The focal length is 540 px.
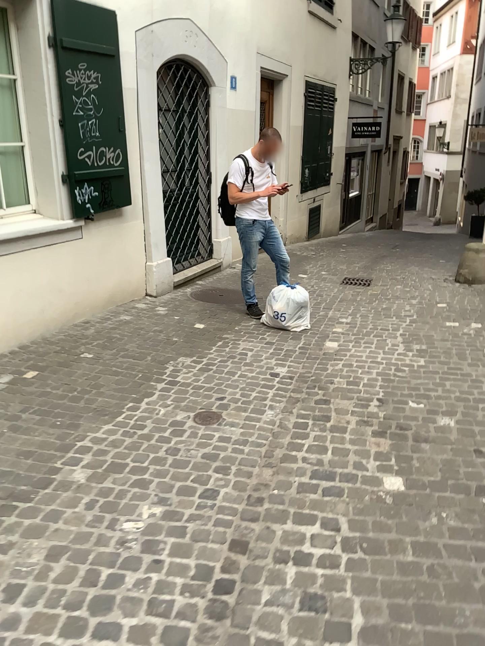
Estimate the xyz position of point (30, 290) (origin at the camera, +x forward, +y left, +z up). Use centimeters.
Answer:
(427, 169, 24)

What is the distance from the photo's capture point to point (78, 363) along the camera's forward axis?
3924 mm

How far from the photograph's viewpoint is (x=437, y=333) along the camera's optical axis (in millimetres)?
4625

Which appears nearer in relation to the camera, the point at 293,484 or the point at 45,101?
the point at 293,484

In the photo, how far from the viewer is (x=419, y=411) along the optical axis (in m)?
3.22

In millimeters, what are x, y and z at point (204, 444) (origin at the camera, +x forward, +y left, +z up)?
(2893, 208, -660)

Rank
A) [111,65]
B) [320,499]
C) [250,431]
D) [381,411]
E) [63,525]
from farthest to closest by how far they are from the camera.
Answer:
[111,65] > [381,411] > [250,431] > [320,499] > [63,525]

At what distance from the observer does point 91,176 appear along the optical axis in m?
4.64

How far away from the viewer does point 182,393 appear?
3.49 m

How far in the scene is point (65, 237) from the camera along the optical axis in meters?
4.51

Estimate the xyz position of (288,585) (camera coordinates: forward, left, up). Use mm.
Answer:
(1953, -161, -957)

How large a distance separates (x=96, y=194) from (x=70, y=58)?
108 cm

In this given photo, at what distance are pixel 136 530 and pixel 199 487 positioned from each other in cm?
39

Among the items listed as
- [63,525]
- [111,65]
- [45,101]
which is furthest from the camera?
[111,65]

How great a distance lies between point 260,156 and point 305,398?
2465mm

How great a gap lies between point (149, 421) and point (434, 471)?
1561 mm

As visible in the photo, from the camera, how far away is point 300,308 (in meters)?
4.84

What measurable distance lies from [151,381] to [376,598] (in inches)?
85.2

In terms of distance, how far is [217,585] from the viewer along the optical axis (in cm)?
196

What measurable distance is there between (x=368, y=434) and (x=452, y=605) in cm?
120

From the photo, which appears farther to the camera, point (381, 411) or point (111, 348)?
point (111, 348)

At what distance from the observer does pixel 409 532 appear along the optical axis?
7.19 ft

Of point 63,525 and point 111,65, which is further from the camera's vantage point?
point 111,65
